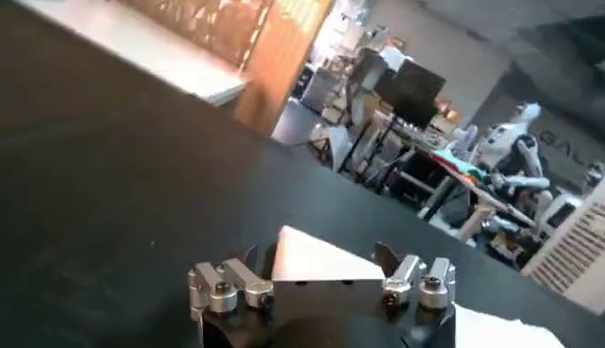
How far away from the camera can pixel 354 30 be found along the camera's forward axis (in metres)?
6.523

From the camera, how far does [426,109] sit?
2.214 meters

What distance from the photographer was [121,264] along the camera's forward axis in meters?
0.202

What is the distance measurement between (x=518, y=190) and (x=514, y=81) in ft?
15.783

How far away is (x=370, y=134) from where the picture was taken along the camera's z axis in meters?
3.671

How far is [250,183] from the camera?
39.0 centimetres

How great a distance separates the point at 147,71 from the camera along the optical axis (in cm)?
55.4

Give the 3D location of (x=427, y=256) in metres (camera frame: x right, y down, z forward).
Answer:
(0.185, 0.121, 0.468)

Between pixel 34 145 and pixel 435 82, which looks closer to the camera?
pixel 34 145

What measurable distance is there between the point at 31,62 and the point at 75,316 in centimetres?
36.1

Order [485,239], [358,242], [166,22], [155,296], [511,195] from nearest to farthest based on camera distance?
[155,296] < [358,242] < [166,22] < [511,195] < [485,239]

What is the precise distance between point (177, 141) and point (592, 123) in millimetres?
8149

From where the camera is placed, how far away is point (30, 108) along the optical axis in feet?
0.975

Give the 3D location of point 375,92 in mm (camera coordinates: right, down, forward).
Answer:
(717, -798, 3117)

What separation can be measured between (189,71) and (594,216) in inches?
64.34

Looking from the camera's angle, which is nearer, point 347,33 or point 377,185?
point 377,185

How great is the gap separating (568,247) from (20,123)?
1.814 metres

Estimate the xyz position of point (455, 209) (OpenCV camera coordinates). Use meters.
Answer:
(1.498, 0.343, 3.099)

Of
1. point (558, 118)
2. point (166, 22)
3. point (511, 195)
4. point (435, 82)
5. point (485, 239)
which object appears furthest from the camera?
point (558, 118)

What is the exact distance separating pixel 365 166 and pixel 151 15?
5.586 feet

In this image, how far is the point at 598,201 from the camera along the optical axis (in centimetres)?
133.0

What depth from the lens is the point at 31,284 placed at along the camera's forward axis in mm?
165

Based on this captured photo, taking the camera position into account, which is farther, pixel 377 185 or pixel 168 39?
pixel 377 185
